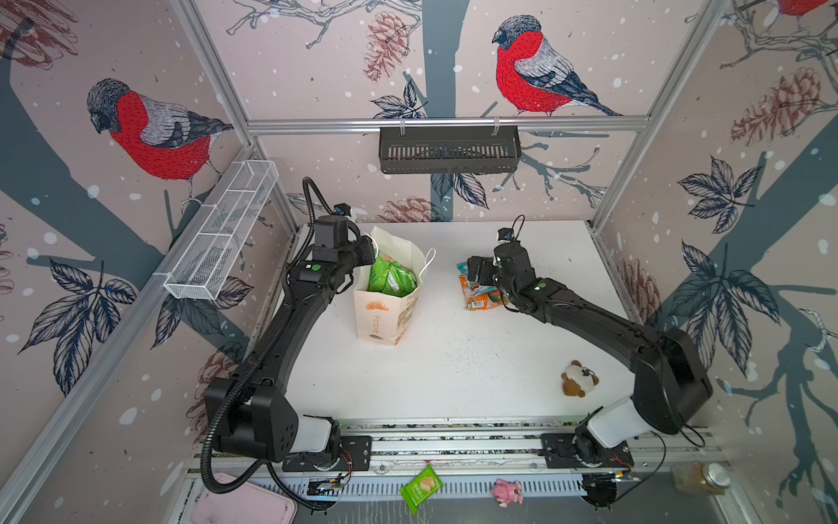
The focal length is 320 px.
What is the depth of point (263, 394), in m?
0.399
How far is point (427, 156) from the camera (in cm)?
106.6
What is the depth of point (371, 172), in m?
1.096
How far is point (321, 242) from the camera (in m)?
0.602
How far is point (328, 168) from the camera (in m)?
1.083
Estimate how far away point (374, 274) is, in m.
0.910
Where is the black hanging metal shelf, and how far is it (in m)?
(433, 152), 1.067 m
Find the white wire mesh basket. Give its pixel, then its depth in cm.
(254, 180), 93.3 cm
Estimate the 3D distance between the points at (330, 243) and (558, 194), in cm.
89.7
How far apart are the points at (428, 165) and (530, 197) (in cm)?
41.2
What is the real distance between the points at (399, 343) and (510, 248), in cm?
45.1
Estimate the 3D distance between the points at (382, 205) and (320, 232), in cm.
62.9
